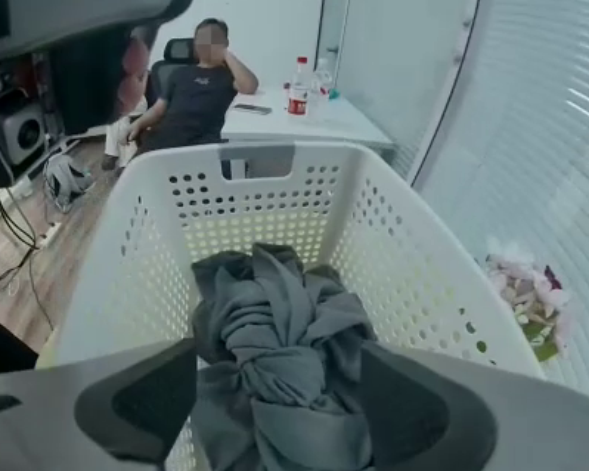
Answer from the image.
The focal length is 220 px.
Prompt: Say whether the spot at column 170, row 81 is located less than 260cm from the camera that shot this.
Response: yes

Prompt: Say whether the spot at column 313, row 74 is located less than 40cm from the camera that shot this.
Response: no

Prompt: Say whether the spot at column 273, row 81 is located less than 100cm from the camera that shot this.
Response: no

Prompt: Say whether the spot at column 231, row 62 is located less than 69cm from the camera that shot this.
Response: no

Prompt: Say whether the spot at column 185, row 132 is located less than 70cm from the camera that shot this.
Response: no

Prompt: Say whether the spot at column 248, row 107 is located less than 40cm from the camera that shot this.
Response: no

